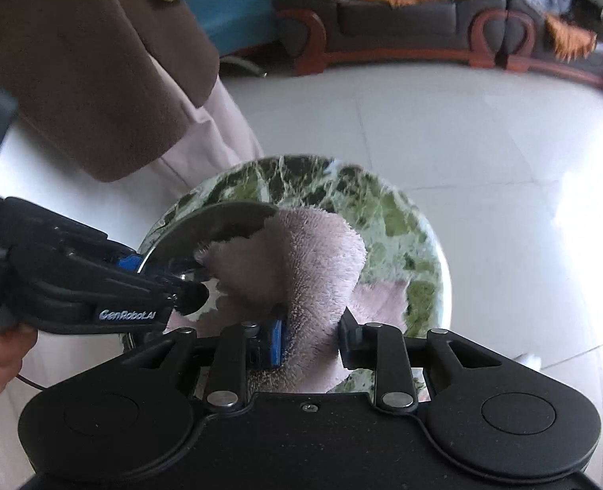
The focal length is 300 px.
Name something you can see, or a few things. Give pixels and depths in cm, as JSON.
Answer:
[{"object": "pinkish towel", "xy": [301, 257], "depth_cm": 14.0}]

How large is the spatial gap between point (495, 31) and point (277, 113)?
121.1 cm

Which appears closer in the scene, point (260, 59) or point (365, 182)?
point (365, 182)

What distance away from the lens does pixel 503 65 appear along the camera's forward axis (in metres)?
1.126

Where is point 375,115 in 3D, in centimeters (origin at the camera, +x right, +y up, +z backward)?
(29.0, 51.5, -108.2)

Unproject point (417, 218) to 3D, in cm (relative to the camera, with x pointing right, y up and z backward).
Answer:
(10.1, 2.4, -24.7)

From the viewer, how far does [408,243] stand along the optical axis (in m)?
0.232

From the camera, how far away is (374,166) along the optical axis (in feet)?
3.073

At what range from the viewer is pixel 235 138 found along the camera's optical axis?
617 mm

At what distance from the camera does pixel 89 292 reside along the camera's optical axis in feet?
0.339

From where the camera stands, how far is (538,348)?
0.522 metres

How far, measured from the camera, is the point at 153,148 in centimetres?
49.0

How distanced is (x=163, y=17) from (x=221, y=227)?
492mm

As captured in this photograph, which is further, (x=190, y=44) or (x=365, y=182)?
(x=190, y=44)

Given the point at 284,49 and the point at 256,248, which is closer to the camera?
the point at 256,248

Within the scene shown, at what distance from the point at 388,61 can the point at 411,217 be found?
4.803 ft

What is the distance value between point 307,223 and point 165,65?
0.498 meters

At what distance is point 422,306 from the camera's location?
0.673 feet
